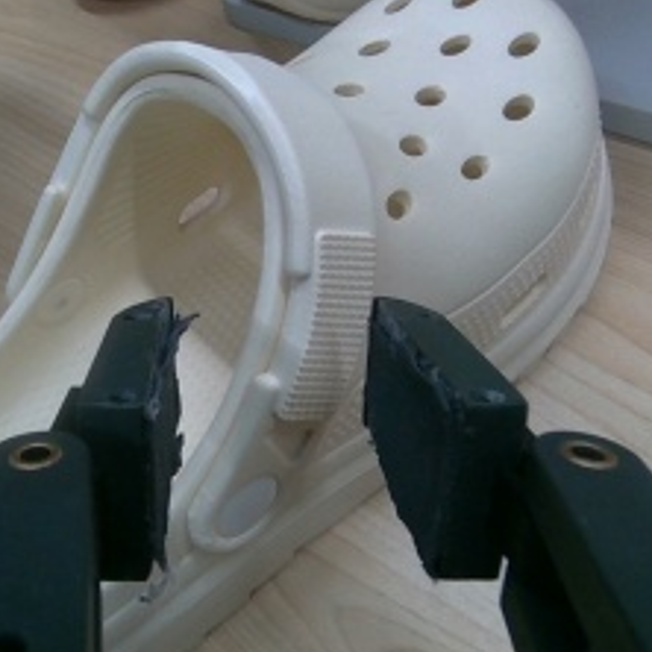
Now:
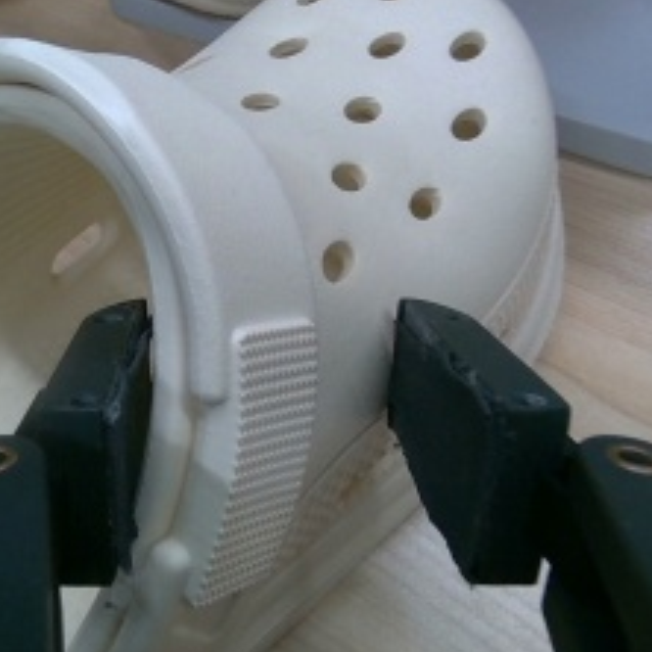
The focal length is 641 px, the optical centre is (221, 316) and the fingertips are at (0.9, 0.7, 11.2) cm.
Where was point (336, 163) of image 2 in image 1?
[404, 135]
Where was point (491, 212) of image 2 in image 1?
[532, 175]
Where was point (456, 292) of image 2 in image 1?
[494, 237]
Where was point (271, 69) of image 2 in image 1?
[359, 64]
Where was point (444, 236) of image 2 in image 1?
[489, 193]
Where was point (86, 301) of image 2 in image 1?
[202, 247]
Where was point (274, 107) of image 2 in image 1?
[359, 94]
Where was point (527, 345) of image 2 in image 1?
[567, 295]
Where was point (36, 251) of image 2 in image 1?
[171, 203]
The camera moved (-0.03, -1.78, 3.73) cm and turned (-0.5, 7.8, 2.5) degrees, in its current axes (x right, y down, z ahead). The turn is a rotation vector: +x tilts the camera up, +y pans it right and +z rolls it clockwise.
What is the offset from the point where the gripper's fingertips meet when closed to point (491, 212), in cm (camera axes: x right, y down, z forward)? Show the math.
In image 1: (532, 175)
Lens distortion: small
With the camera's turn undone = (532, 175) rotated by (0.5, -7.8, -2.5) degrees = (425, 166)
Disparity in x = 425 − 491 = -66 px
Pixels from centre = 425 − 221 = 204 px
Depth = (focal length × move right − pixels from centre × move ahead) ÷ disparity = (641 × (-0.03) − 204 × 3.73) ÷ (-66) = (-19.23 − 760.92) ÷ (-66) = -780.15 ÷ (-66) = 11.8 cm
Right of the camera = (x − centre x) × depth ÷ focal length = (491 − 221) × 11.8 ÷ 641 = 5.0 cm
Down from the camera = (y − centre y) × depth ÷ focal length = (212 − 316) × 11.8 ÷ 641 = -1.9 cm
From the fingertips = (right, down, depth) − fingertips = (5.0, -1.9, 11.8) − (0.9, 0.7, 11.2) = (4.1, -2.6, 0.6) cm
Would closing now pinch that exact spot? no
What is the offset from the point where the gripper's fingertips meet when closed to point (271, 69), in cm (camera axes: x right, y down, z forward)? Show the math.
In image 1: (359, 64)
Lens distortion: small
With the camera's turn undone = (359, 64) rotated by (0.5, -7.8, -2.5) degrees = (259, 58)
Disparity in x = 259 − 271 = -12 px
Pixels from centre = 259 − 221 = 38 px
Depth = (focal length × move right − pixels from centre × move ahead) ÷ disparity = (641 × (-0.03) − 38 × 3.73) ÷ (-12) = (-19.23 − 141.74) ÷ (-12) = -160.97 ÷ (-12) = 13.4 cm
Right of the camera = (x − centre x) × depth ÷ focal length = (271 − 221) × 13.4 ÷ 641 = 1.0 cm
Down from the camera = (y − centre y) × depth ÷ focal length = (69 − 316) × 13.4 ÷ 641 = -5.2 cm
From the fingertips = (right, down, depth) − fingertips = (1.0, -5.2, 13.4) − (0.9, 0.7, 11.2) = (0.1, -5.9, 2.2) cm
Would closing now pinch that exact spot? no
